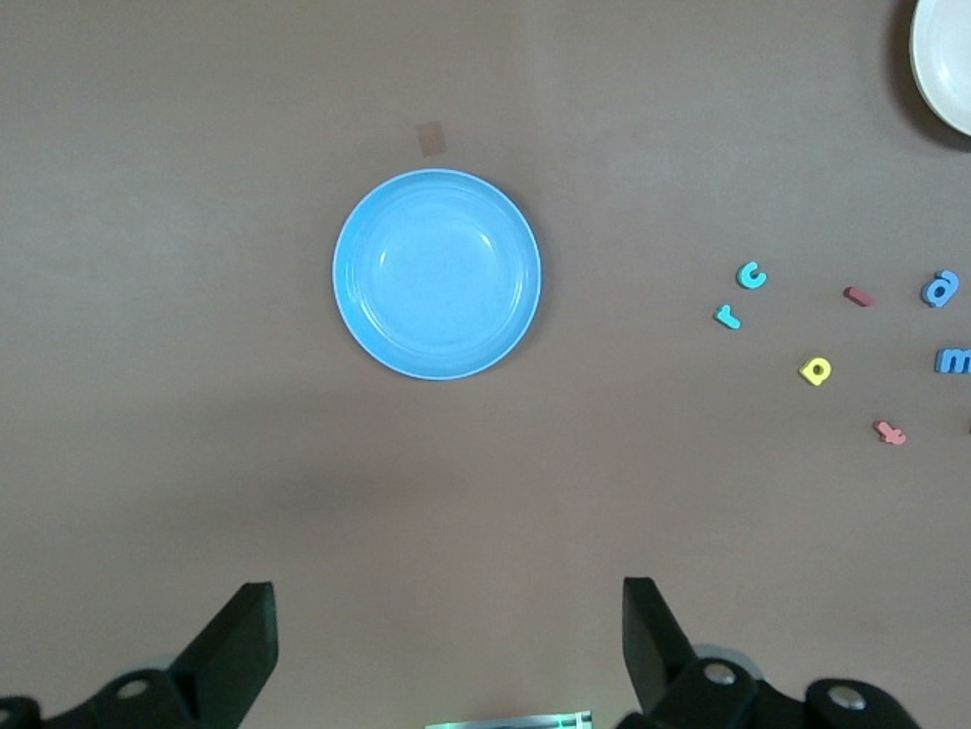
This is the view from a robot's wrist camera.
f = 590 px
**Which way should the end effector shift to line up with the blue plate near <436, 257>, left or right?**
Left.

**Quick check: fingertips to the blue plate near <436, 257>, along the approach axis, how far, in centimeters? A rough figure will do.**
42 cm.

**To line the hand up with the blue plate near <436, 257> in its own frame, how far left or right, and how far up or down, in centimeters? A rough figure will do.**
Left 4 cm, then up 14 cm.

